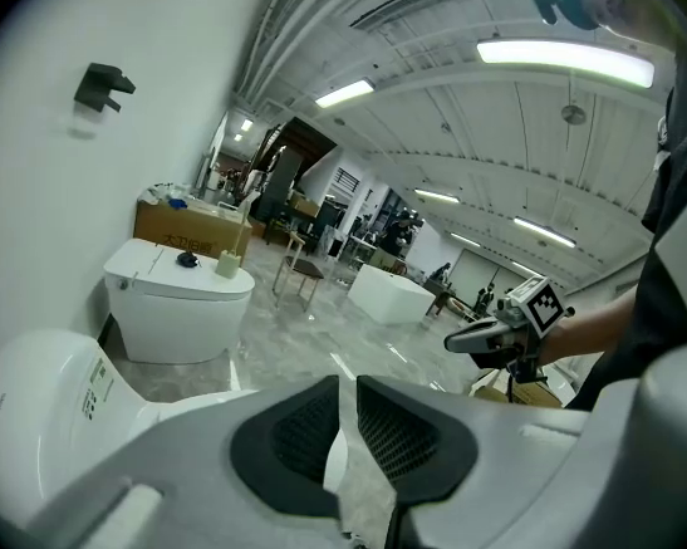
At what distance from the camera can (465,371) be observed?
224.1 centimetres

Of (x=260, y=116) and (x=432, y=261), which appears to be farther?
(x=432, y=261)

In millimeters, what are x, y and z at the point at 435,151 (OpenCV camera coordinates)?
(1710, -2344, 3049)

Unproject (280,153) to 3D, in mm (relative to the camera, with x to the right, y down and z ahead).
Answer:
(-1384, -2678, 3737)

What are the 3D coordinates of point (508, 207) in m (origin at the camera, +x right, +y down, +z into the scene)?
(3.568, -1.501, 3.266)

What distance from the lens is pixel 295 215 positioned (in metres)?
4.279

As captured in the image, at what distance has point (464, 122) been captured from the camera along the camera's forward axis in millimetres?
1954

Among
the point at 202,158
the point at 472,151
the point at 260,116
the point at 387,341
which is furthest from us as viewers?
the point at 260,116

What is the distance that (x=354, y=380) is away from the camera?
4.237 ft

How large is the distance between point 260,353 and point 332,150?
5.214m

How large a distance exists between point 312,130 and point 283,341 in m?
4.655

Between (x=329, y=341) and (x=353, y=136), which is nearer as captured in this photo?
(x=329, y=341)

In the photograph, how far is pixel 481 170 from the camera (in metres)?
2.692

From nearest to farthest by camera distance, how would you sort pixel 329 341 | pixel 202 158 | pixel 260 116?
1. pixel 329 341
2. pixel 202 158
3. pixel 260 116

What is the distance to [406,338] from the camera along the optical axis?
2.464m

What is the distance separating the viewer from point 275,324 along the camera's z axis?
1.504 meters

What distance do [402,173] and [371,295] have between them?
3751mm

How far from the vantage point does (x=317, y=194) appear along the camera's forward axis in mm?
4614

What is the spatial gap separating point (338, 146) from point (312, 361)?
517.6 cm

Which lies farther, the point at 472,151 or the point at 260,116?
the point at 260,116

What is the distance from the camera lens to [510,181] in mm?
2462

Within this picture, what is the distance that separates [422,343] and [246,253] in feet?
9.739

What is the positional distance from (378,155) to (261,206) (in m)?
3.059
